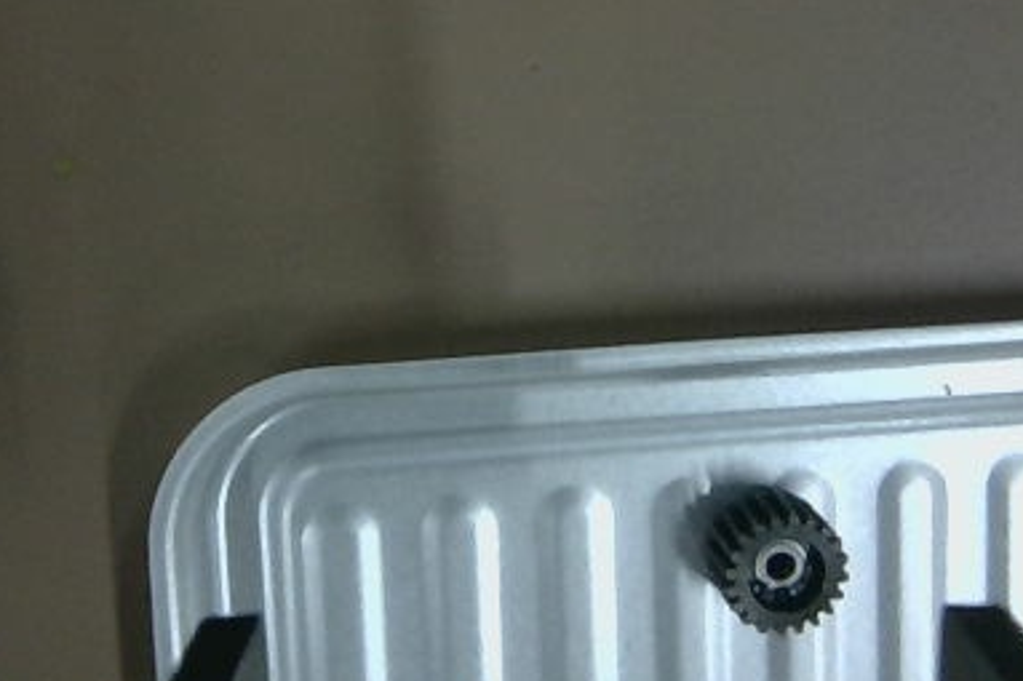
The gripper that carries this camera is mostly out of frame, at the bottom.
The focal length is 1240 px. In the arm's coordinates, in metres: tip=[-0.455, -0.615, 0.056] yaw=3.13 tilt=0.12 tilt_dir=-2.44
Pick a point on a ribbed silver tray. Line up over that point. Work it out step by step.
Ribbed silver tray: at (450, 578)
Spot straight below the gripper: (545, 527)
Error right in the image ≈ -0.016 m
Error up in the image ≈ -0.007 m
Image right, in the arm's axes = (cos(yaw), sin(yaw)) = (cos(3.13), sin(3.13)) = (-1.000, 0.012)
Image up, in the arm's axes = (-sin(yaw), cos(yaw)) = (-0.012, -1.000)
Move = error right × image right + error up × image up = -0.016 × (-1.000, 0.012) + (-0.007) × (-0.012, -1.000) = (0.016, 0.007) m
New position = tip + move = (-0.455, -0.615) + (0.016, 0.007) = (-0.439, -0.608) m
Length of the move = √(0.016² + 0.007²) = 0.017 m
Lined up before moving (within 0.02 m)? 0.017 < 0.02, so yes
